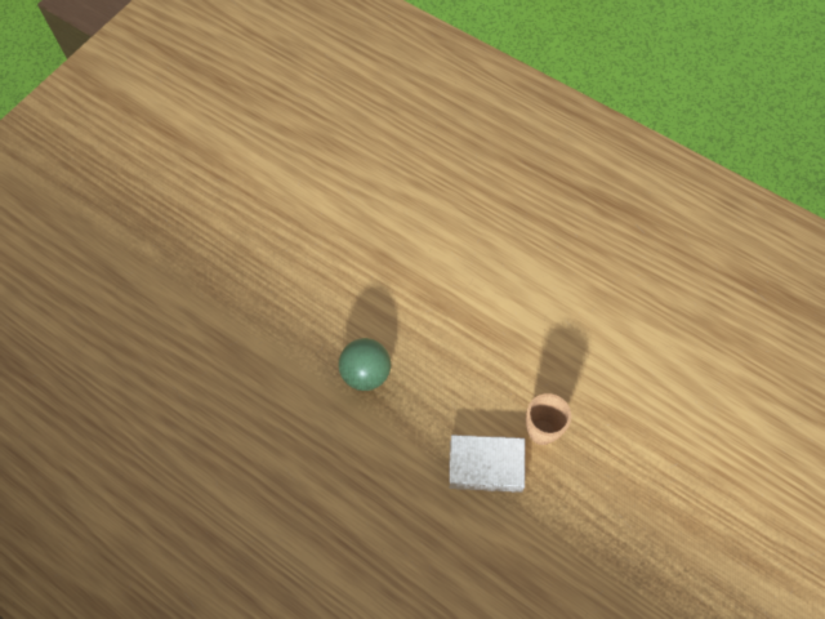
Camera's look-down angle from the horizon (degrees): 65
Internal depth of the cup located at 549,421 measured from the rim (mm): 64
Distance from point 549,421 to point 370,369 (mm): 233
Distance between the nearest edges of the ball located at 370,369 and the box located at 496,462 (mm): 108
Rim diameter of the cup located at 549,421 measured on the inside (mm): 45
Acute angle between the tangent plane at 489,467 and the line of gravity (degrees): 90
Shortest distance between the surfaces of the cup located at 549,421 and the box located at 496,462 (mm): 8
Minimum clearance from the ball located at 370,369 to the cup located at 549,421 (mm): 179
